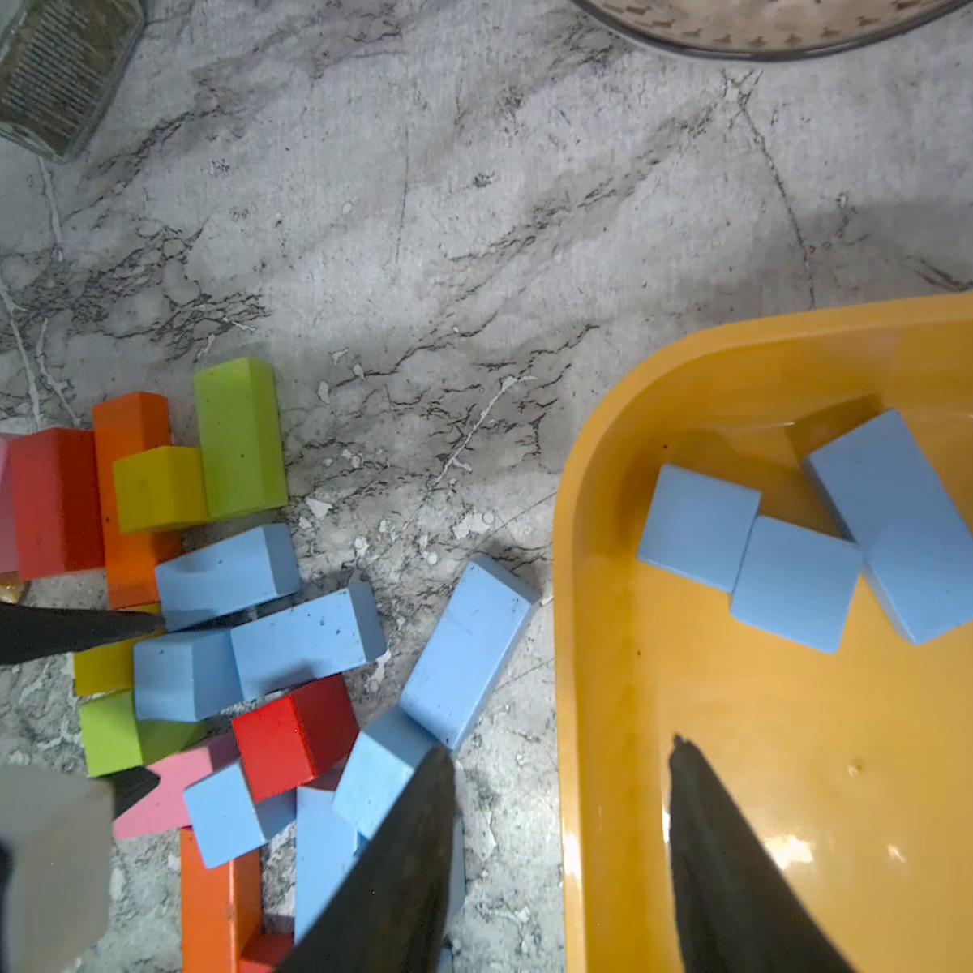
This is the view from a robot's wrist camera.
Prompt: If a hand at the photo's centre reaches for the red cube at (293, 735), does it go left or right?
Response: left

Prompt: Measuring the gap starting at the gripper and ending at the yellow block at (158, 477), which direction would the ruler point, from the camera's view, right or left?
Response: left

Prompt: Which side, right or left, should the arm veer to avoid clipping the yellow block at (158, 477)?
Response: right

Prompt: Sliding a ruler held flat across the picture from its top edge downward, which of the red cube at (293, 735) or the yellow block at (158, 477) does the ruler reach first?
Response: the yellow block

